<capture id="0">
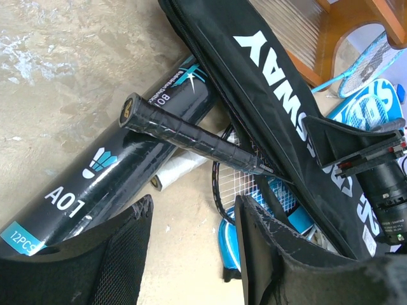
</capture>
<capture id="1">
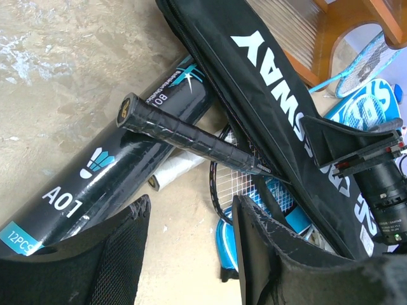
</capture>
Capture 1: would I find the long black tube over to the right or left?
Left

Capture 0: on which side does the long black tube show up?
Left

